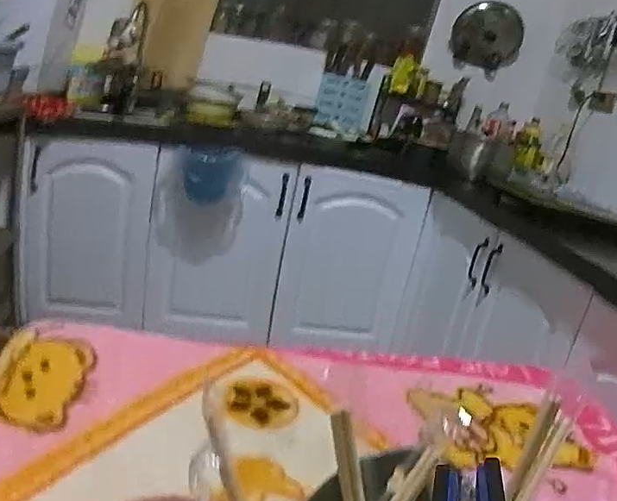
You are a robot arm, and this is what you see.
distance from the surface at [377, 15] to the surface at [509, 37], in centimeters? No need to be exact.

53

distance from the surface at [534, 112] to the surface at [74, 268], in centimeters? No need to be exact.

181

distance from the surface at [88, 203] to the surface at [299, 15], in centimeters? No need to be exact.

109

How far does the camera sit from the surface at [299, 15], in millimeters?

1991

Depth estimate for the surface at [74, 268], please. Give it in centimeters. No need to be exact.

153

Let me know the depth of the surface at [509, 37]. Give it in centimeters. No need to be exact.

194

